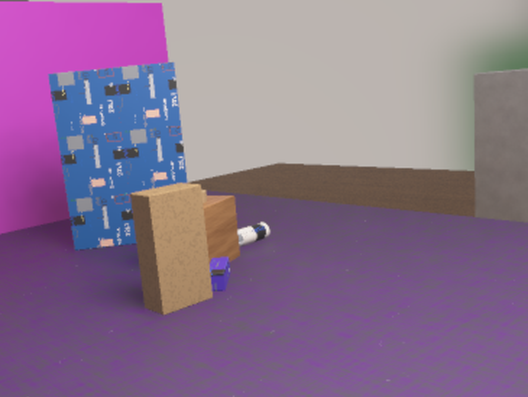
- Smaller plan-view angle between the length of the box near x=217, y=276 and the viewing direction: 3 deg
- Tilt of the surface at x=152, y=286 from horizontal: 89 deg
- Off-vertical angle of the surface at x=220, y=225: 0 deg
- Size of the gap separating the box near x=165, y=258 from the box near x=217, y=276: 7 millimeters
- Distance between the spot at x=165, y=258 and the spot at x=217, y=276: 65 millimeters
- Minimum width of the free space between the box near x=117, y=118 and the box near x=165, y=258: 206 millimeters
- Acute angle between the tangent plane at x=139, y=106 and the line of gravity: 0 deg
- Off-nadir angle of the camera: 80 deg
